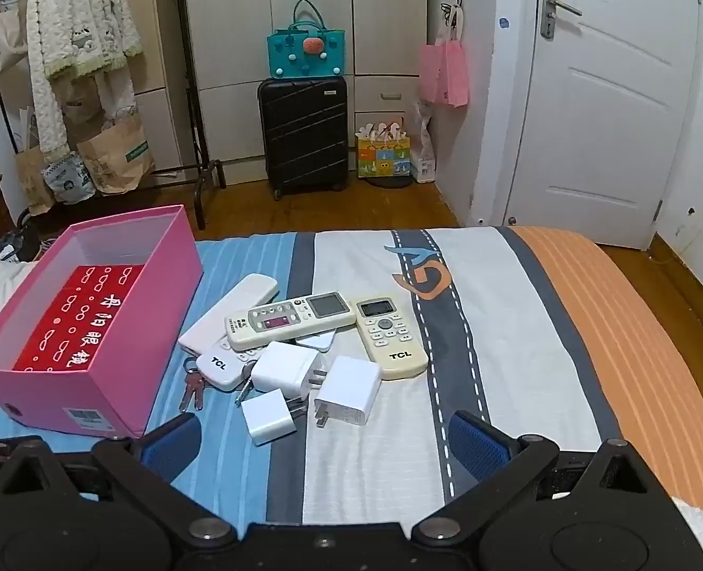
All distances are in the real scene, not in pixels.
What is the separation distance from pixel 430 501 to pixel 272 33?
1.742 meters

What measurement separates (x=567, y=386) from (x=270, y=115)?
1.474 m

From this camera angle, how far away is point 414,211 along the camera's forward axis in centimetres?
163.5

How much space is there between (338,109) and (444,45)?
0.523 meters

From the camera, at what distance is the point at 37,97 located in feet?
3.015

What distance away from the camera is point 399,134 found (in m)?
1.769

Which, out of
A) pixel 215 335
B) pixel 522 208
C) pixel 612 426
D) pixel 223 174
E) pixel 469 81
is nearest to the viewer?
pixel 612 426

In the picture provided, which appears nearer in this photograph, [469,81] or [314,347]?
[314,347]

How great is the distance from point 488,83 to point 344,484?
1.295m

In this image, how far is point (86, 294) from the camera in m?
0.450

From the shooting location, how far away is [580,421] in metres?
0.331

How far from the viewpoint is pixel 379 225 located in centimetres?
153.2

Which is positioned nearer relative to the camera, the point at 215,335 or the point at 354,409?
the point at 354,409

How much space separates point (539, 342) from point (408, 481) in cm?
23.5

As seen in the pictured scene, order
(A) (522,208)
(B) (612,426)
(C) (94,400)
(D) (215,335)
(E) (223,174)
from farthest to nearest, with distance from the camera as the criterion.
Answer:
(E) (223,174), (A) (522,208), (D) (215,335), (B) (612,426), (C) (94,400)

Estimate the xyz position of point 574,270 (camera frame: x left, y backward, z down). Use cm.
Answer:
(-35.2, -54.2, -3.3)

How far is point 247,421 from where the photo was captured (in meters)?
0.321

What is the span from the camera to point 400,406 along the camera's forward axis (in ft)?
1.156

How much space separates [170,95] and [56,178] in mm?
656

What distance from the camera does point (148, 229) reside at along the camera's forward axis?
1.582 ft

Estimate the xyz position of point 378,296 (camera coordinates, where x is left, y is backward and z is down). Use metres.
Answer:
(-0.033, -0.471, 0.013)

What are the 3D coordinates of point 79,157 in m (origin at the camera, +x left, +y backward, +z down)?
(1.180, -1.342, -0.610)

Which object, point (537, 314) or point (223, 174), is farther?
point (223, 174)
